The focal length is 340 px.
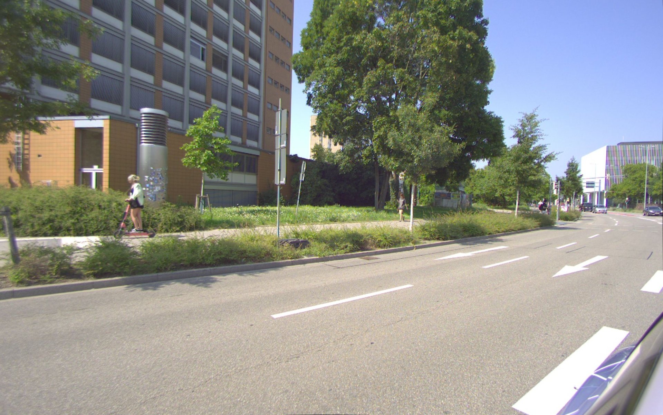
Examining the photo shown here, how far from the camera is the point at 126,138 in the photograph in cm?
1853

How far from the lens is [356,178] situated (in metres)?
36.7

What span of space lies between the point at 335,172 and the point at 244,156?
39.7 ft

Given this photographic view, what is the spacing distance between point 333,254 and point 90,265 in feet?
17.5

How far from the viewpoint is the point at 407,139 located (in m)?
12.5

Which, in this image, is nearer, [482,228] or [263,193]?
[482,228]

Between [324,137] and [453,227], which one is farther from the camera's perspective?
[324,137]

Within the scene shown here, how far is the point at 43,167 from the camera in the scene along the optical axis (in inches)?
759

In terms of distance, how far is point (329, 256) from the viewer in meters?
9.08

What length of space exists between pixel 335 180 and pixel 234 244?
93.8 feet

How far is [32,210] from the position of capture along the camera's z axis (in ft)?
34.0

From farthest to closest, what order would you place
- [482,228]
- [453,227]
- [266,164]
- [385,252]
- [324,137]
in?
1. [324,137]
2. [266,164]
3. [482,228]
4. [453,227]
5. [385,252]

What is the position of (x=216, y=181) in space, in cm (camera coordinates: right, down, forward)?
(-795, -157, 2466)

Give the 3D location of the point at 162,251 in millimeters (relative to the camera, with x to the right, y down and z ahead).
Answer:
(-3373, 937, 7017)

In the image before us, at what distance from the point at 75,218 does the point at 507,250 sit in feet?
45.1

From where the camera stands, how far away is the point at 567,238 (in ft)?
50.6

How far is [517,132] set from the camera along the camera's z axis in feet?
68.6

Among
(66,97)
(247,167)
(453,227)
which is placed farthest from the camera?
(247,167)

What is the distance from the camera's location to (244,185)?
89.6 ft

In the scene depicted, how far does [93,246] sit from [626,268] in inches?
464

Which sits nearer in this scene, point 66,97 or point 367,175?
point 66,97

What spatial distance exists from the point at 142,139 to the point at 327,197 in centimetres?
2129

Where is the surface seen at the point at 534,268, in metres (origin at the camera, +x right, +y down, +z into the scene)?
(4.83, 1.46, 8.00)
